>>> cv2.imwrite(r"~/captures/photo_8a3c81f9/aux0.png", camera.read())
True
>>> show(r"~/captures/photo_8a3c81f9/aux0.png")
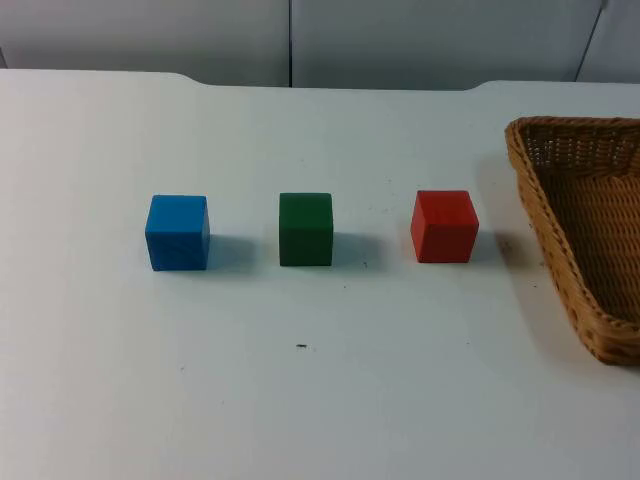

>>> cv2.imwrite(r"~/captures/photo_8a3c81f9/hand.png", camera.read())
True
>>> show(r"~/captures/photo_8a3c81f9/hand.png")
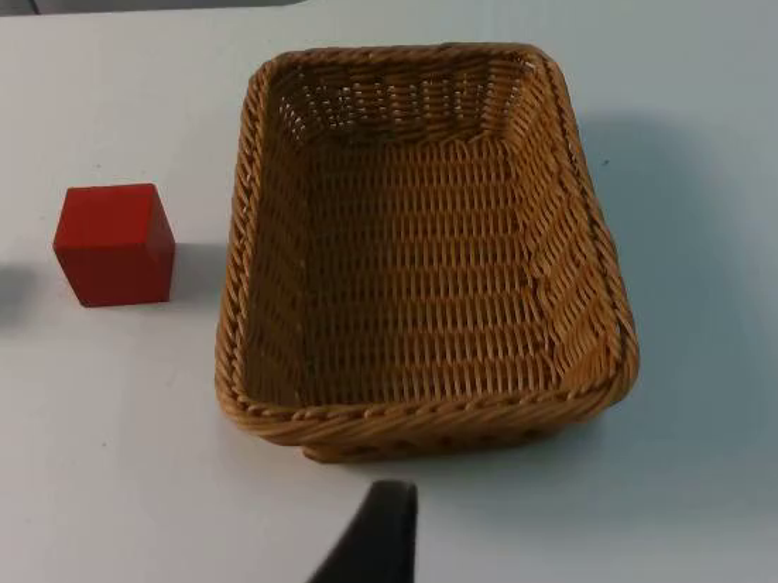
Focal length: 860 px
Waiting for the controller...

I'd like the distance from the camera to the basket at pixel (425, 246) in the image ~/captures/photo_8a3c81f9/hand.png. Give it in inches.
approx. 21.6 inches
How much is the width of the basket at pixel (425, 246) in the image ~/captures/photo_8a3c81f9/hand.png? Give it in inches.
approx. 8.1 inches
